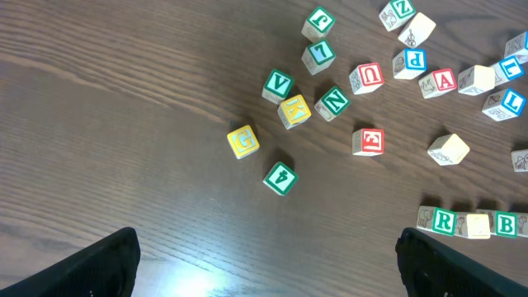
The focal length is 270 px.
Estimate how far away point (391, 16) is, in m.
0.377
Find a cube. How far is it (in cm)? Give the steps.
Position in the image: (448, 151)
Endpoints: (437, 139), (460, 161)
Size in pixels = √((460 − 437)² + (161 − 139)²) = 32 px
Actual size ≈ 3.9 cm
Depth = focal length × actual size ÷ size in pixels = 270 × 3.9 ÷ 32 = 32.9 cm
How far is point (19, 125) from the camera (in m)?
0.326
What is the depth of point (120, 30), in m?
0.356
